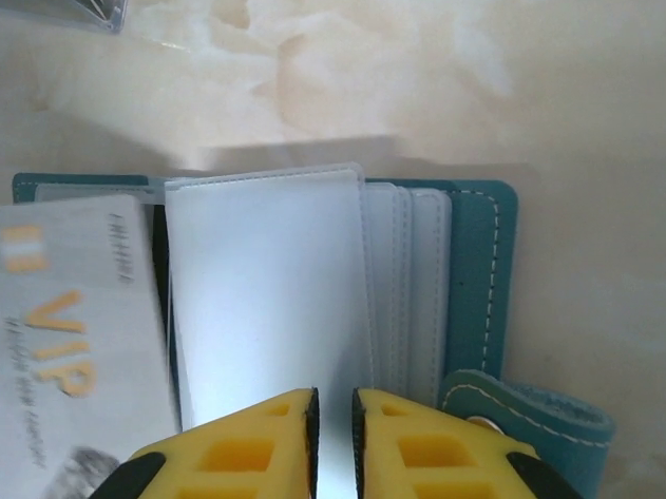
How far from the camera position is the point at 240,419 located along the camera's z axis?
0.075 meters

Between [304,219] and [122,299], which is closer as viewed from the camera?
[304,219]

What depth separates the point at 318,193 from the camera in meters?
0.094

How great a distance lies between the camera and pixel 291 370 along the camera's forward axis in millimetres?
100

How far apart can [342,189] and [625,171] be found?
5.5cm

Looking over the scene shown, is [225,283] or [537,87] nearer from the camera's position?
[537,87]

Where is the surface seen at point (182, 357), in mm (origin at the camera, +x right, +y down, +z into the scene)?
(-42, 30, 116)

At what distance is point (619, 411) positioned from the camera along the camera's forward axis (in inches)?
3.15

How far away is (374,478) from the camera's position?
62 millimetres

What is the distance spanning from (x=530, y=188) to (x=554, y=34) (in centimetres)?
3.1

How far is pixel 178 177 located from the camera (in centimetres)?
12.2

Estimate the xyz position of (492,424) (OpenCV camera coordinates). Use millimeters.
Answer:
(31, 34, 79)

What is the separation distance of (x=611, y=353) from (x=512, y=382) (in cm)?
2.0

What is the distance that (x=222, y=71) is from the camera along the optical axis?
0.377 feet

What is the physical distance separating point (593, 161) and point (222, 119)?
91 mm

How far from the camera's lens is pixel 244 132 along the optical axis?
0.370 ft

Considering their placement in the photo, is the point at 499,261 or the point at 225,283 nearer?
the point at 499,261
